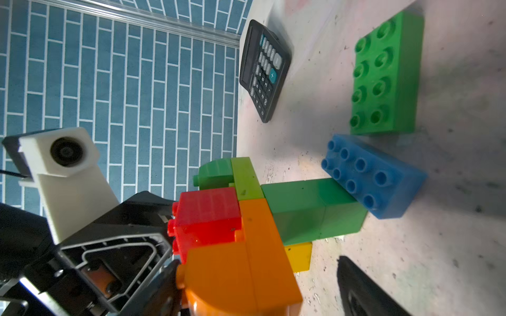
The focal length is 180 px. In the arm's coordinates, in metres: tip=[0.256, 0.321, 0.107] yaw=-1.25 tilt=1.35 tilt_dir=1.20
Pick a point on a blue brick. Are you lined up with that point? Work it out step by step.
Blue brick: at (382, 181)
Going straight down, the gripper lands at: (389, 253)
Error right in the picture ~ 0.019 m (measured in the arm's xy plane; from this camera angle, the point appears left of the landing spot)
Error up in the picture ~ 0.043 m
Picture right, in the arm's axes = (cos(yaw), sin(yaw)) = (cos(-1.25), sin(-1.25)) = (0.315, -0.949)
Picture up, in the arm's axes = (-sin(yaw), cos(yaw)) = (0.949, 0.315)
Move = error right * picture right + error up * picture up = 0.019 * (0.315, -0.949) + 0.043 * (0.949, 0.315) = (0.047, -0.004) m
Goal = tip + move = (0.256, 0.321) + (0.047, -0.004) = (0.303, 0.317) m
Length of the move = sqrt(0.047**2 + (-0.004)**2) = 0.047 m
Lined up (within 0.02 m)? 0.047 >= 0.02, so no
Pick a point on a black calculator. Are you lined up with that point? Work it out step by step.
Black calculator: at (266, 57)
Going straight down, the gripper lands at: (389, 253)
Error right in the picture ~ -0.157 m
Error up in the picture ~ 0.266 m
Picture right, in the arm's axes = (cos(yaw), sin(yaw)) = (cos(-1.25), sin(-1.25)) = (0.315, -0.949)
Picture up, in the arm's axes = (-sin(yaw), cos(yaw)) = (0.949, 0.315)
Move = error right * picture right + error up * picture up = -0.157 * (0.315, -0.949) + 0.266 * (0.949, 0.315) = (0.203, 0.233) m
Goal = tip + move = (0.256, 0.321) + (0.203, 0.233) = (0.459, 0.554) m
Length of the move = sqrt(0.203**2 + 0.233**2) = 0.309 m
Lined up (within 0.02 m)? 0.309 >= 0.02, so no
